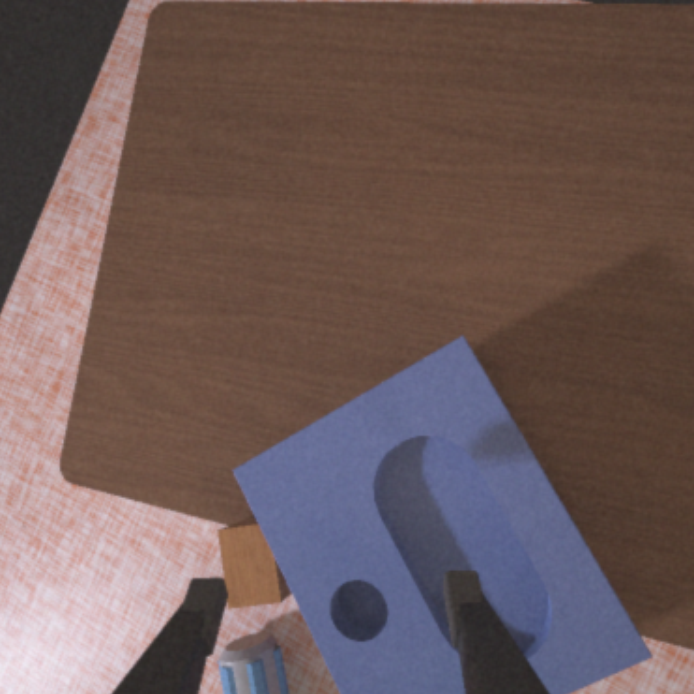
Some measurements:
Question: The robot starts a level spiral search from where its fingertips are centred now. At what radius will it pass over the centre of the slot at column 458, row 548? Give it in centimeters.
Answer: 3

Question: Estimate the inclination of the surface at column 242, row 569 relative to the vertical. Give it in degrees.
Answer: 90

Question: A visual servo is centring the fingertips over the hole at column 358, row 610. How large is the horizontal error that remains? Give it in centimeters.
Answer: 2

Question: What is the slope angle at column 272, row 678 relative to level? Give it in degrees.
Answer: 68

